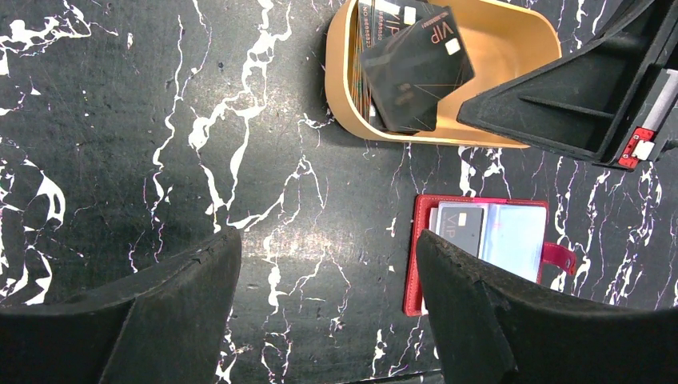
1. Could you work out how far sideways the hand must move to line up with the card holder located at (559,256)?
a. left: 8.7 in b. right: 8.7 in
b. right: 8.7 in
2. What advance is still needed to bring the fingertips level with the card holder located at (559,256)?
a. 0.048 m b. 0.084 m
b. 0.084 m
